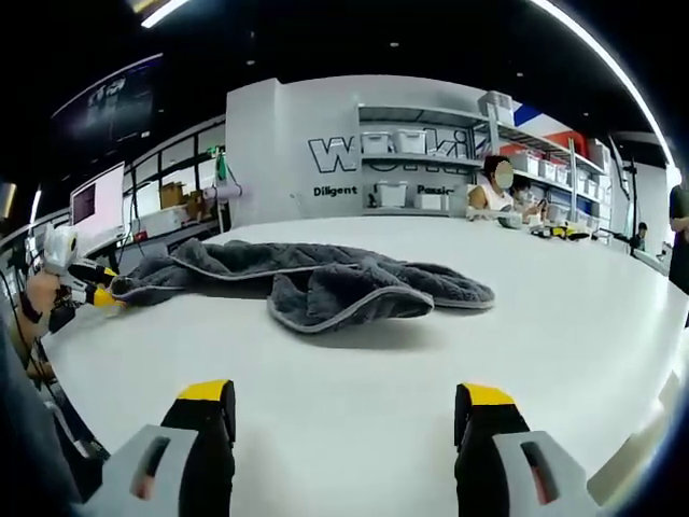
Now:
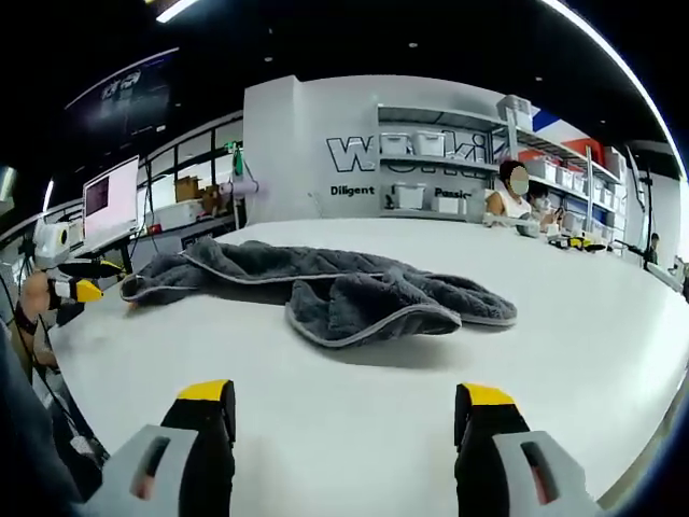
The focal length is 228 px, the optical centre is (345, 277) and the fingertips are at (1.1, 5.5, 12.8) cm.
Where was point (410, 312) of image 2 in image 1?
[382, 294]
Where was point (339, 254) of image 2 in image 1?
[316, 247]
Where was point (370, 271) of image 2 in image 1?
[347, 262]
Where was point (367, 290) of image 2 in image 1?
[343, 278]
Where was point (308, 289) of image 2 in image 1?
[288, 281]
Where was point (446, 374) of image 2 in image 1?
[422, 354]
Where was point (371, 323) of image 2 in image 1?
[345, 307]
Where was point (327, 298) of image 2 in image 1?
[306, 289]
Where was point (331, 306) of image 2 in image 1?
[309, 296]
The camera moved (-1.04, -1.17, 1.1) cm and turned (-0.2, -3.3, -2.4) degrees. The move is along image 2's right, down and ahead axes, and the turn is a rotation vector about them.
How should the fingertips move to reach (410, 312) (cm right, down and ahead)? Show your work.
Same point in image 1: (382, 294)
Lens distortion: small
Corrected for the turn = (382, 294) rotated by (0.2, 3.3, 2.4) degrees = (395, 295)
Disparity in y = 295 - 312 = -17 px
Pixels from centre = 295 - 277 = 18 px
Depth = (focal length × move down - pixels from centre × move ahead) / disparity = (228 × (-1.17) - 18 × 1.1) / (-17) = (-266.76 - 19.8) / (-17) = -286.56 / (-17) = 16.9 cm
Right of the camera ≈ 5.0 cm
Down from the camera ≈ 2.7 cm
Offset = (right, down, depth) - fingertips = (5.0, 2.7, 16.9) - (1.1, 5.5, 12.8) = (3.9, -2.8, 4.1) cm
If I closed now, would that point be between the fingertips? no
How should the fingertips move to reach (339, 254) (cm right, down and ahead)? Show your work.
Same point in image 1: (316, 247)
Lens distortion: small
Corrected for the turn = (316, 247) rotated by (0.2, 3.3, 2.4) degrees = (331, 245)
Disparity in y = 245 - 254 = -9 px, too small to triangulate
Depth ≈ 27.3 cm
Right of the camera = (x - centre x) × depth / focal length = (339 - 345) × 27.3 / 228 = -0.7 cm
Down from the camera = (y - centre y) × depth / focal length = (254 - 277) × 27.3 / 228 = -2.8 cm
Offset = (right, down, depth) - fingertips = (-0.7, -2.8, 27.3) - (1.1, 5.5, 12.8) = (-1.8, -8.3, 14.5) cm
If I closed now, would that point be between the fingertips? no
